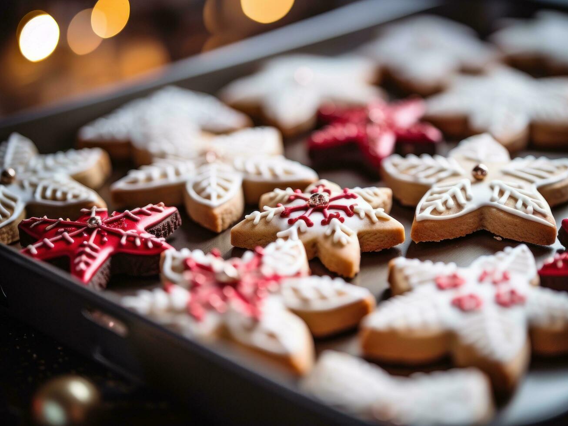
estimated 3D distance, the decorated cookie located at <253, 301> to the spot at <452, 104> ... 19.4 centimeters
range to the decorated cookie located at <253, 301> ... 32.2 centimeters
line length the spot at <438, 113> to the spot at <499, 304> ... 17.3 centimeters
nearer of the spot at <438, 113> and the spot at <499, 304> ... the spot at <499, 304>
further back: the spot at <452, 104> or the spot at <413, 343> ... the spot at <452, 104>
